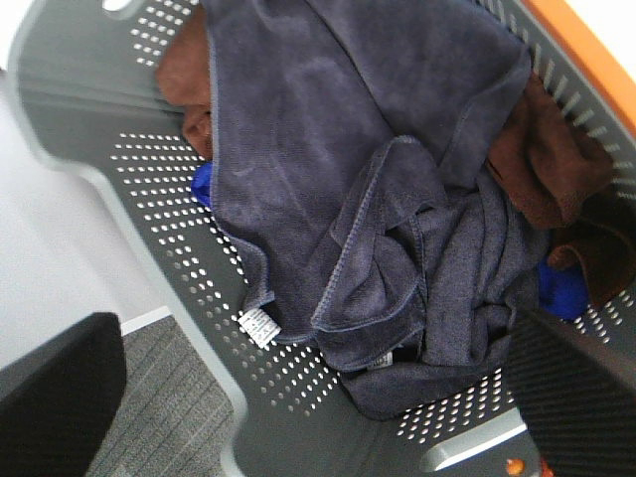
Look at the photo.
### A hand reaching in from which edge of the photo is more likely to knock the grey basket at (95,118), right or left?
Left

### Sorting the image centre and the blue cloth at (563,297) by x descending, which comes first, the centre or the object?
The object

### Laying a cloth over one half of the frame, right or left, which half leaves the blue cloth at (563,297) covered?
Right

